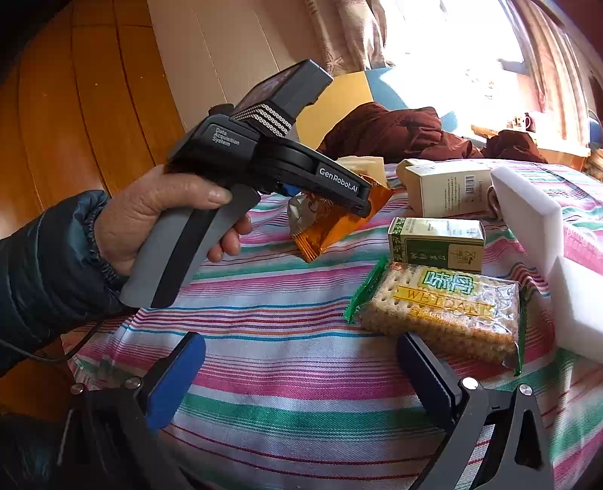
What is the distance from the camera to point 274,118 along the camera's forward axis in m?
0.12

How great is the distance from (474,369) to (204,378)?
0.15 metres

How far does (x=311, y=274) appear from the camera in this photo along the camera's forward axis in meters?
0.19

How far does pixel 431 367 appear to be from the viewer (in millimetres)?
75

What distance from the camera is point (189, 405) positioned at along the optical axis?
4.40 inches

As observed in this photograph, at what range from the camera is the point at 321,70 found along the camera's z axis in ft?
0.41

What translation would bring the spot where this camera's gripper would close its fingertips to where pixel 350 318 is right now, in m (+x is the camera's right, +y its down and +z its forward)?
(0.029, -0.005, 0.004)

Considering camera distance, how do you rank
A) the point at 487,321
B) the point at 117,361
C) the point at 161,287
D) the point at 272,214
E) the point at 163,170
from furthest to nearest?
1. the point at 272,214
2. the point at 117,361
3. the point at 161,287
4. the point at 163,170
5. the point at 487,321

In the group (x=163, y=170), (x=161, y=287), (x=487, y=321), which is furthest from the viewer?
(x=161, y=287)

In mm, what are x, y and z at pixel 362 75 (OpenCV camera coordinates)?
(282, -860, 761)

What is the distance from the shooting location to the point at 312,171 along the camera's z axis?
0.13 metres

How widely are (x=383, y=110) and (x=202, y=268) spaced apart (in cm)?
50.9

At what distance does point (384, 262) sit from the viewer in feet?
0.53

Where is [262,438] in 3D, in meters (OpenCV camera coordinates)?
(-0.018, 0.085, 0.089)

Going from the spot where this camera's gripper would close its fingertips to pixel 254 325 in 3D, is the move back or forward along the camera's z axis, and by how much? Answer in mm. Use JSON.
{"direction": "forward", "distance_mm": 27}

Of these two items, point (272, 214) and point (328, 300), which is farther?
point (272, 214)

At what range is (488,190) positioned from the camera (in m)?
0.16

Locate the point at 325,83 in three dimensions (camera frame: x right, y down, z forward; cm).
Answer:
(1.8, -13.3, 13.1)

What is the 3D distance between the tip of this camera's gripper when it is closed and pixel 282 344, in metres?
0.02

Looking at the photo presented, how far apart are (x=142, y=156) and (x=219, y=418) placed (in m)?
1.48

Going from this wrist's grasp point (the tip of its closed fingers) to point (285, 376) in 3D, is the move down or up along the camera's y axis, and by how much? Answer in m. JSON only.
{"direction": "down", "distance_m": 0.024}

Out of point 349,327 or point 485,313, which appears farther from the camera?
point 349,327

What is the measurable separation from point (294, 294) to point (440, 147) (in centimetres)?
44.8

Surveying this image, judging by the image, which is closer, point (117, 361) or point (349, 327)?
point (349, 327)

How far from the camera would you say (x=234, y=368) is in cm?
12.8

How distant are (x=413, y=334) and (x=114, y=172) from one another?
54.93 inches

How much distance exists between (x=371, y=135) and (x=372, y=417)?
463mm
